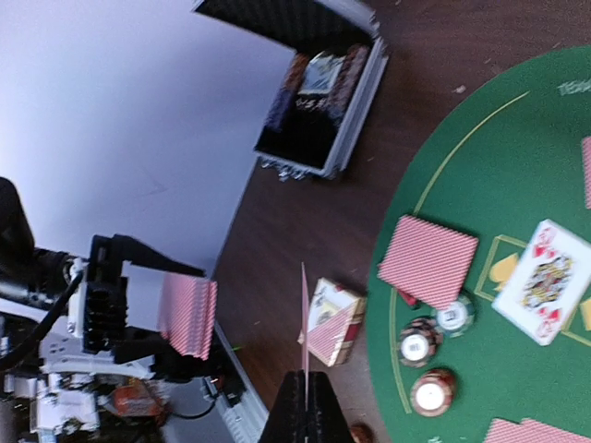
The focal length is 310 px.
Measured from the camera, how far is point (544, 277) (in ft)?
0.67

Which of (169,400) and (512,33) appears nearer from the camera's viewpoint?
(512,33)

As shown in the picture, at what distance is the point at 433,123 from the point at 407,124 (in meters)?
0.04

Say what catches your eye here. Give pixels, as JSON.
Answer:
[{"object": "open silver-edged case", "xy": [319, 106]}]

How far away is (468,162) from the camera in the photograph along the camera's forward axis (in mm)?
279

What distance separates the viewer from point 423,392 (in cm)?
24.7

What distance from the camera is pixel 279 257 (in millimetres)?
489

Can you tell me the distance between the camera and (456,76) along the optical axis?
0.30m

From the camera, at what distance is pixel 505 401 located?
0.652 ft

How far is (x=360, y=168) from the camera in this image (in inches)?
15.52

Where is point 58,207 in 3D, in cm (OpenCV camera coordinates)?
(-47.3, -2.4, 48.8)

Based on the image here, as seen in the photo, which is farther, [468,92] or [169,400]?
[169,400]

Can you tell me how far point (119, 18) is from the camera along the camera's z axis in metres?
0.41

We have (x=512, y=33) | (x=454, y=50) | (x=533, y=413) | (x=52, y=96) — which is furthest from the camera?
(x=52, y=96)

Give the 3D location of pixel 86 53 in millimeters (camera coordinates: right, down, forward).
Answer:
(-374, -291, 406)

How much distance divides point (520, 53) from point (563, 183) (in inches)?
5.91

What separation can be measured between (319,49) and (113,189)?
0.46m

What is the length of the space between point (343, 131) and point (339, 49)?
0.507ft
